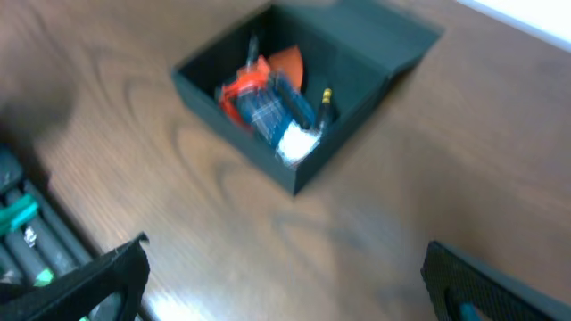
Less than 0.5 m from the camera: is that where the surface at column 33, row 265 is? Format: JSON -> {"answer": true}
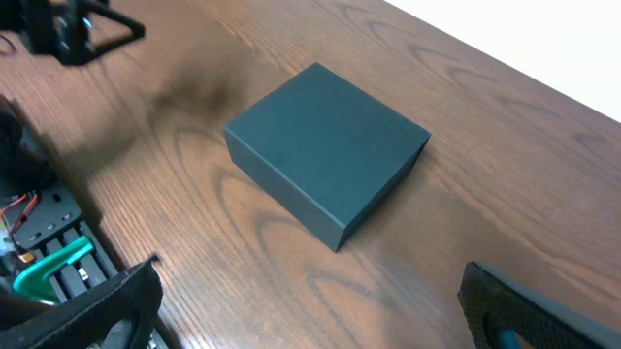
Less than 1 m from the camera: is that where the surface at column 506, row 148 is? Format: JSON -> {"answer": true}
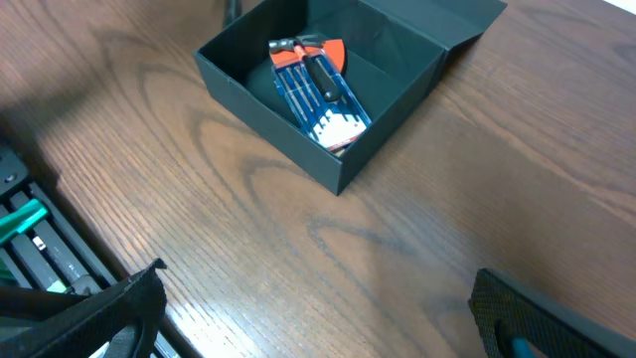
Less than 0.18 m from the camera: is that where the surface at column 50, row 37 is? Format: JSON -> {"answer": false}
